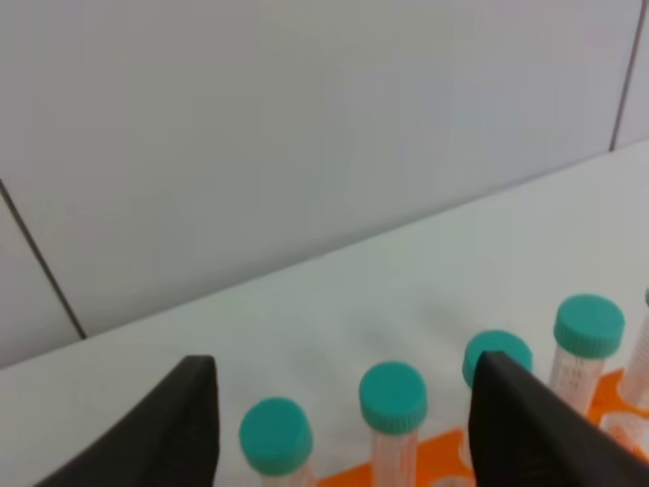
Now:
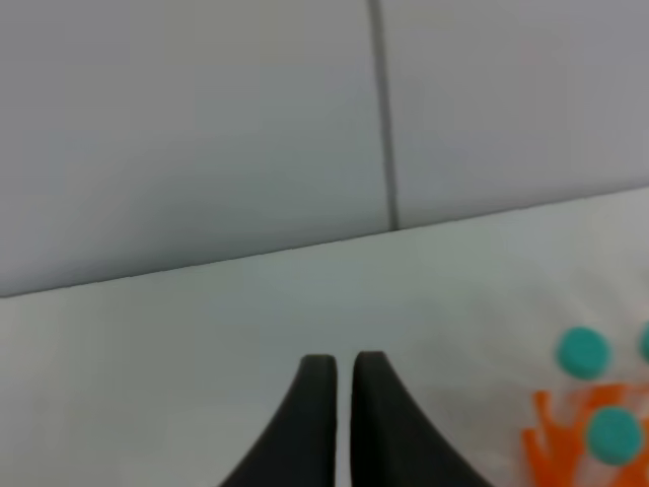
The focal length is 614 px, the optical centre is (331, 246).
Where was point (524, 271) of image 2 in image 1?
[238, 361]
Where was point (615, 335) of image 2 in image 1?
[341, 421]
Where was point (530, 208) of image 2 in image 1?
[254, 284]
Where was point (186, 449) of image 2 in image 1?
out of view
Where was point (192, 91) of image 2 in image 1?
out of view
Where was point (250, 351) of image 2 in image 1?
out of view
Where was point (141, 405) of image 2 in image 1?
out of view
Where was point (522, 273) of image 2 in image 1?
[236, 364]
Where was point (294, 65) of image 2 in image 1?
out of view
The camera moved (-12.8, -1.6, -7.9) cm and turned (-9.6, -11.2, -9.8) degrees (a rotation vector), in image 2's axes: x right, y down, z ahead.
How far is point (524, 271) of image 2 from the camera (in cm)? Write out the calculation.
Same point in image 1: (238, 361)
Lens distortion: small
With the camera's turn undone = (238, 361) rotated by (9.6, 11.2, 9.8) degrees = (350, 249)
Shift in x = 350 − 524 = -174 px
Pixels from centre = 350 − 331 = 19 px
Depth = (focal length × move right − pixels from centre × move ahead) / shift = (614 × (-12.8) − 19 × (-7.9)) / (-174) = (-7859.2 − (-150.1)) / (-174) = -7709.1 / (-174) = 44.3 cm
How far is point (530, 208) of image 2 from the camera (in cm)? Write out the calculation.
Same point in image 1: (254, 284)
Lens distortion: small
With the camera's turn undone = (254, 284) rotated by (9.6, 11.2, 9.8) degrees = (378, 178)
Shift in x = 378 − 530 = -152 px
Pixels from centre = 378 − 331 = 47 px
Depth = (focal length × move right − pixels from centre × move ahead) / shift = (614 × (-12.8) − 47 × (-7.9)) / (-152) = (-7859.2 − (-371.3)) / (-152) = -7487.9 / (-152) = 49.3 cm
